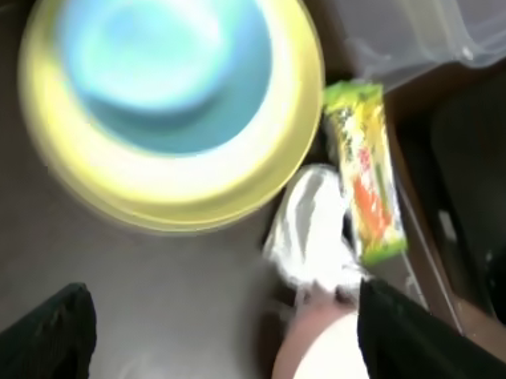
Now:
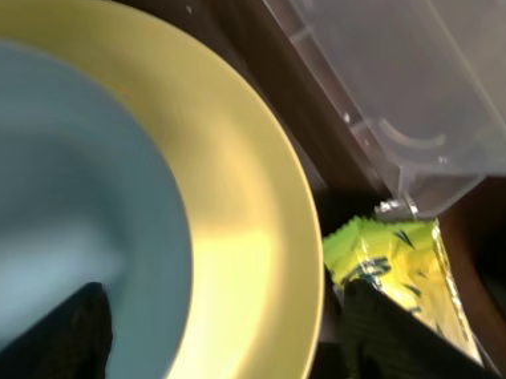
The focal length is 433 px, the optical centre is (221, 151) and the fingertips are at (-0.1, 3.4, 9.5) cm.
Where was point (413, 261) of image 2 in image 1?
[366, 110]
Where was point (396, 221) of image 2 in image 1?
[361, 85]
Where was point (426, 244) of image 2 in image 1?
[373, 100]
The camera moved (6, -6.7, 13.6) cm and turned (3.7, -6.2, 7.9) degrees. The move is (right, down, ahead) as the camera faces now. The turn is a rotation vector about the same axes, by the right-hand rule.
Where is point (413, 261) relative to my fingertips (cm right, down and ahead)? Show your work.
In image 1: (366, 110)
Lens distortion: small
Without the rotation = (366, 110) rotated by (-3.7, 6.2, -7.9) degrees = (414, 113)
Parallax in y = 113 - 261 = -148 px
Pixels from centre = 113 - 151 = -38 px
Depth = (focal length * move down - pixels from centre * move ahead) / parallax = (433 * (-6.7) - (-38) * 13.6) / (-148) = (-2901.1 - (-516.8)) / (-148) = -2384.3 / (-148) = 16.1 cm
Right of the camera = (x - centre x) * depth / focal length = (413 - 221) * 16.1 / 433 = 7.1 cm
Down from the camera = (y - centre y) * depth / focal length = (261 - 151) * 16.1 / 433 = 4.1 cm
Offset = (right, down, depth) - fingertips = (7.1, 4.1, 16.1) - (-0.1, 3.4, 9.5) = (7.2, 0.7, 6.6) cm
Between the fingers? no
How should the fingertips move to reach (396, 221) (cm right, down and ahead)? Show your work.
In image 1: (361, 85)
Lens distortion: small
Without the rotation = (361, 85) rotated by (-3.7, 6.2, -7.9) degrees = (404, 89)
Parallax in y = 89 - 221 = -132 px
Pixels from centre = 89 - 151 = -62 px
Depth = (focal length * move down - pixels from centre * move ahead) / parallax = (433 * (-6.7) - (-62) * 13.6) / (-132) = (-2901.1 - (-843.2)) / (-132) = -2057.9 / (-132) = 15.6 cm
Right of the camera = (x - centre x) * depth / focal length = (396 - 221) * 15.6 / 433 = 6.3 cm
Down from the camera = (y - centre y) * depth / focal length = (221 - 151) * 15.6 / 433 = 2.5 cm
Offset = (right, down, depth) - fingertips = (6.3, 2.5, 15.6) - (-0.1, 3.4, 9.5) = (6.4, -0.9, 6.1) cm
Between the fingers? no
